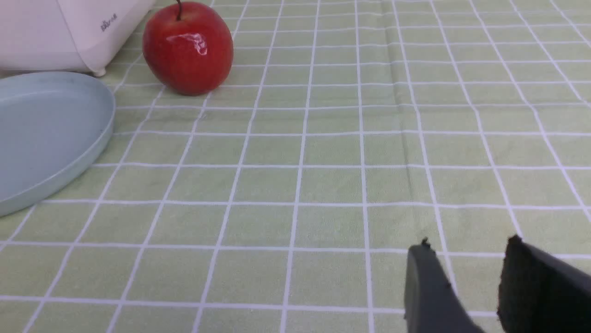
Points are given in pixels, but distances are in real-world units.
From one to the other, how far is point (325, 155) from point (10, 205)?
0.740 feet

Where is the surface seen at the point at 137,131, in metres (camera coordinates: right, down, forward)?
(-0.144, -0.037, 0.363)

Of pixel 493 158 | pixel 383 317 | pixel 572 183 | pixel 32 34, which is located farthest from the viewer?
pixel 32 34

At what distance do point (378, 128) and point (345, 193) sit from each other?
0.08 meters

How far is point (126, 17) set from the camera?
44.4 centimetres

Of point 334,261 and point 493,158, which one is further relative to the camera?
point 493,158

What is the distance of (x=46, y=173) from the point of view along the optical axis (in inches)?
12.83

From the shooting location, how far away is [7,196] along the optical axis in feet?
1.02

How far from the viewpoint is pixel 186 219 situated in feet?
0.94

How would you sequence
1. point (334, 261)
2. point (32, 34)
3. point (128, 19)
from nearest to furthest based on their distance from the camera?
point (334, 261)
point (32, 34)
point (128, 19)

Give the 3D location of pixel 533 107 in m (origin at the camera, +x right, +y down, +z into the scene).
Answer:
(0.188, -0.054, 0.346)

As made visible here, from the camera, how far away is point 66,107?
0.39 metres

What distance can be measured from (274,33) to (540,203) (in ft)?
1.09

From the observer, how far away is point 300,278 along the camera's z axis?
24.8 centimetres

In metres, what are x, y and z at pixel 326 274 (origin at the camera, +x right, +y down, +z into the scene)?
(0.013, 0.059, 0.250)

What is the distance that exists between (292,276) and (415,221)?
0.289ft

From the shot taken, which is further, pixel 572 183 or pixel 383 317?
pixel 572 183

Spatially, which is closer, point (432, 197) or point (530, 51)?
point (432, 197)

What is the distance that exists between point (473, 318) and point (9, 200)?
305mm

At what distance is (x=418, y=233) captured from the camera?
0.27 metres

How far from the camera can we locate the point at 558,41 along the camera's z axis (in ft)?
1.37

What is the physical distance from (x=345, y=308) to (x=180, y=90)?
0.26m

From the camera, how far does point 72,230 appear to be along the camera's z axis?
28.8 cm
